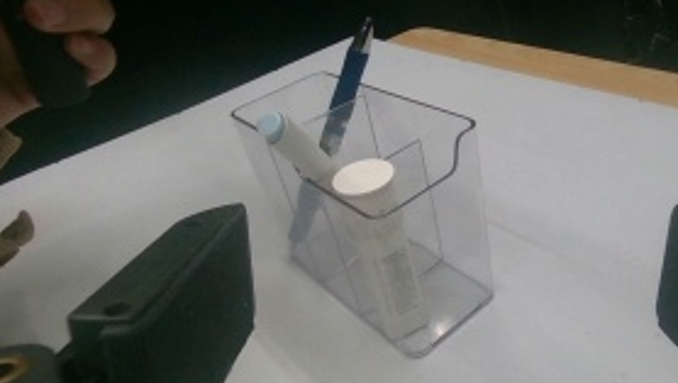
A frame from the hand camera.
Q: Please give distance of the point at (520, 184) from the point at (242, 174). Answer in inches. Number only.
A: 9.0
Q: What is the depth value of the point at (476, 169) in inches? Number only.
A: 8.8
Q: I want to know how far the point at (191, 254) is from the camera. Answer in inches. Number only.
A: 2.7
Q: Judging by depth only, is the point at (579, 30) nearer to the viewer than the point at (520, 184)?
A: no
Q: How far away does the point at (530, 359) sit from the point where this was shot in inches? Number only.
A: 9.2
Q: Is the distance from the camera to the point at (242, 174) greater than the distance to the point at (137, 293)?
A: yes
